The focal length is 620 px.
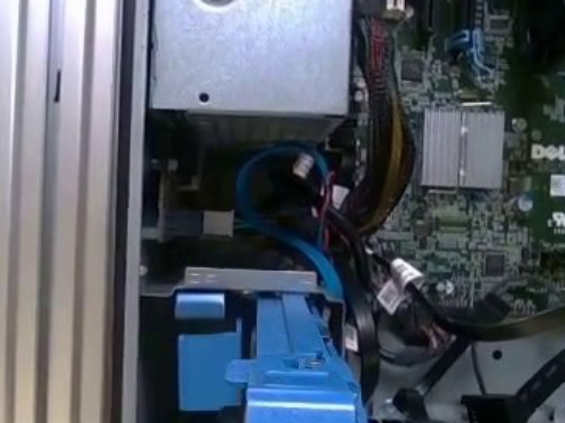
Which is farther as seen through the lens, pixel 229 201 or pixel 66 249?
pixel 66 249

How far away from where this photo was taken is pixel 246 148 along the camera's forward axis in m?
0.27

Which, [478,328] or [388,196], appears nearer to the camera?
[388,196]

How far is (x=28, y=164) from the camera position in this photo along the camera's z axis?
350 millimetres

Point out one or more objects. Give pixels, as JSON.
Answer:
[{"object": "blue cable", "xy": [243, 190]}]

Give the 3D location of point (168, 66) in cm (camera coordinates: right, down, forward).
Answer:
(-3.6, -4.5, 19.2)

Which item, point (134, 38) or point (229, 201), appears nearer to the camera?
point (134, 38)

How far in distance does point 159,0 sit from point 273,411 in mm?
137

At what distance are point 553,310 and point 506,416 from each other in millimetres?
220

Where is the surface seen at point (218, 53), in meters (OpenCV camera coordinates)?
(-0.020, -0.049, 0.194)

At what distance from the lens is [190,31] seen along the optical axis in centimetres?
19.3

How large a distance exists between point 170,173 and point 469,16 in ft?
0.68

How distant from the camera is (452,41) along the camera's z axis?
1.117 ft

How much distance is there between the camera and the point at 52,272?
0.35 m

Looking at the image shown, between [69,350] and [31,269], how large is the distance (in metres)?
0.05

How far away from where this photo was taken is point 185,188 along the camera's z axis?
243mm

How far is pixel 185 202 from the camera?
0.787 feet

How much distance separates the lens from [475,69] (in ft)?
1.14
